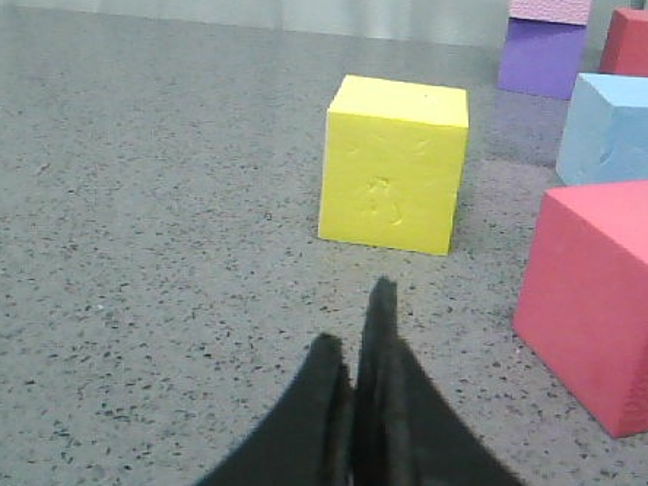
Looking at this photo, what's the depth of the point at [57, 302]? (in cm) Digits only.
27.0
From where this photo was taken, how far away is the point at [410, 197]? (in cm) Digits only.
31.1
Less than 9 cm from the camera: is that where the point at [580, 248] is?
no
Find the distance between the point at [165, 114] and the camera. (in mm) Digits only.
469
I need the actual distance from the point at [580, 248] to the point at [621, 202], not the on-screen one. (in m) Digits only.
0.026
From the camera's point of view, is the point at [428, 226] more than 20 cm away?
yes
